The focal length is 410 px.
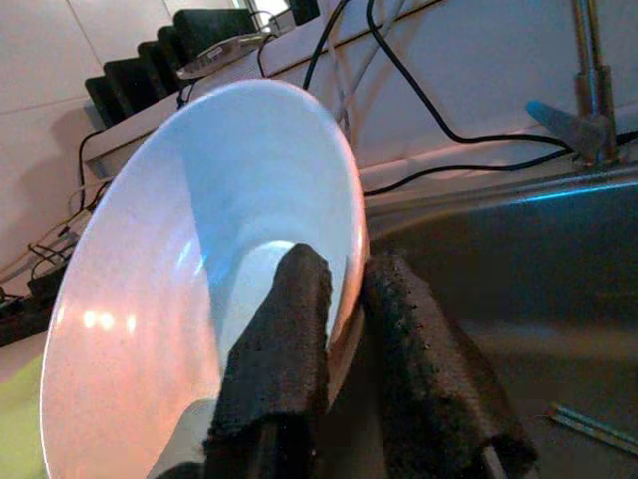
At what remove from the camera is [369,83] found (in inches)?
17.99

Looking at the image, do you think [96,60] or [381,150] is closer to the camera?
[381,150]

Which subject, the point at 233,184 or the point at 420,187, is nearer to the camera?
the point at 233,184

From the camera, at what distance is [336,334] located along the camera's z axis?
0.283 feet

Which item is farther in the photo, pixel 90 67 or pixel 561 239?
pixel 90 67

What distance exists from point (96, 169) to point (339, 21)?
0.645 meters

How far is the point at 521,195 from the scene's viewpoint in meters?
0.369

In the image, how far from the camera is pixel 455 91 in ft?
1.372

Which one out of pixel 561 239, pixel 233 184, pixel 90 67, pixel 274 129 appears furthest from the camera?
pixel 90 67

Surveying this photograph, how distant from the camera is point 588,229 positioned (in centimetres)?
34.1

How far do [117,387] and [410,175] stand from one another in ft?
1.306

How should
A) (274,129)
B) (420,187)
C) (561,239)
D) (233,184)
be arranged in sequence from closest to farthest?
(274,129), (233,184), (561,239), (420,187)

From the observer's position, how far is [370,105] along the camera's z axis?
0.470 meters

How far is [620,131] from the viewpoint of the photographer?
0.364 meters

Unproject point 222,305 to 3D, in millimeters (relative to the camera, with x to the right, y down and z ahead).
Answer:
(-45, 34, 187)

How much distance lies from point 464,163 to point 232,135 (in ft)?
1.146

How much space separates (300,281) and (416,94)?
0.411 m

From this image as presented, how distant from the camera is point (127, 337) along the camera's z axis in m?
0.184

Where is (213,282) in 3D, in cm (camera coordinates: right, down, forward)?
(-5.1, 2.4, 19.4)

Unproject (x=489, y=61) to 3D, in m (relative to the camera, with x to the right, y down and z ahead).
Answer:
(0.170, -0.168, 0.389)

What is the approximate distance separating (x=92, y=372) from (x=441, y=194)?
0.368 m

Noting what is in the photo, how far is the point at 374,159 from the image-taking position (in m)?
0.508

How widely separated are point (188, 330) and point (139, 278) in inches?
1.39
